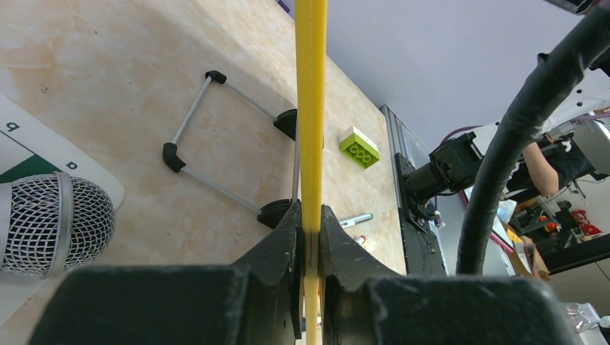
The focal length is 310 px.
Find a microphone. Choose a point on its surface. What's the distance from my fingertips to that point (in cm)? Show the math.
Where the fingertips would meet: at (310, 213), depth ~ 14.9 cm
Microphone: at (56, 206), depth ~ 14.3 cm
Ahead = object depth - fingertip depth = 14.3 - 14.9 = -0.6 cm
Right of the fingertips ~ -11.8 cm
Down from the fingertips ~ -0.3 cm
Straight-line distance = sqrt(ahead**2 + right**2 + down**2) = sqrt((-0.6)**2 + (-11.8)**2 + (-0.3)**2) = 11.8 cm
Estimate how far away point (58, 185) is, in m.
0.147
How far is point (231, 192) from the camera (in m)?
0.281
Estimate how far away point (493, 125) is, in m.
0.513
